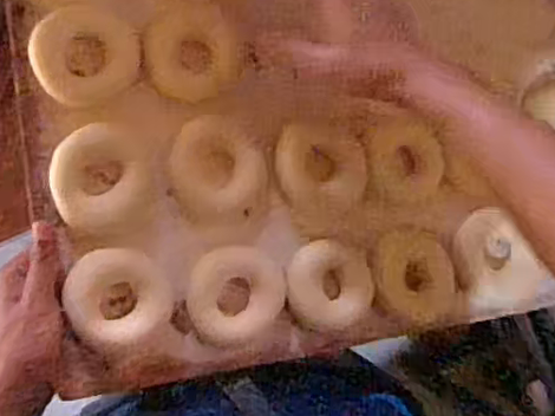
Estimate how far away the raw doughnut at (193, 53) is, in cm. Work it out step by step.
Endpoints: (144, 53), (243, 53)
Physical size: about 8.8 cm
Apparent size = 243 - 144 = 99 px
Focal length: about 700 px
Distance from the camera = focal length * physical size / apparent size = 700 * 8.8 / 99 = 62.2 cm
